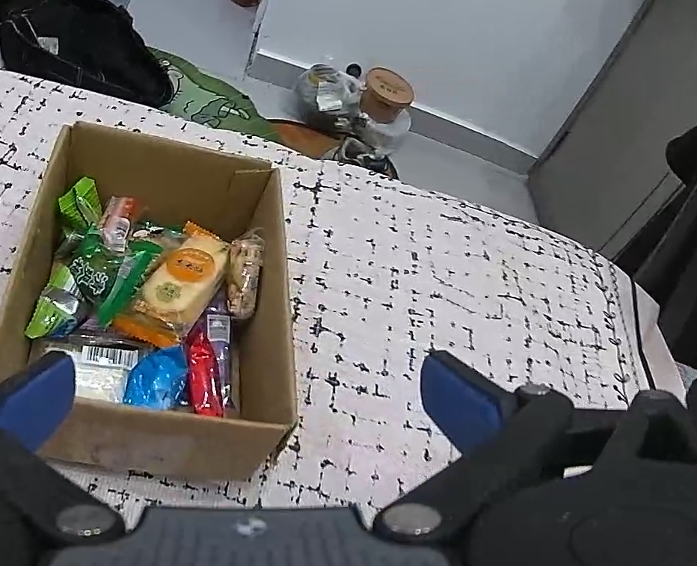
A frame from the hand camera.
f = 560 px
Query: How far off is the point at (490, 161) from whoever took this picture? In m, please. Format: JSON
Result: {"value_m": 1.682}
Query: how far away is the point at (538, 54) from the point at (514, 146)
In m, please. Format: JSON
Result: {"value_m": 0.312}
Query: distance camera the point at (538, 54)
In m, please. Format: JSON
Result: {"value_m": 1.416}
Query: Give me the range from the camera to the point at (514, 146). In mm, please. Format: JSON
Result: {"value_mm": 1644}
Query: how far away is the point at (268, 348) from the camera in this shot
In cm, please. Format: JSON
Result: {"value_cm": 32.8}
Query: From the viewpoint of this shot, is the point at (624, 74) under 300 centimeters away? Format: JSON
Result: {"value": true}
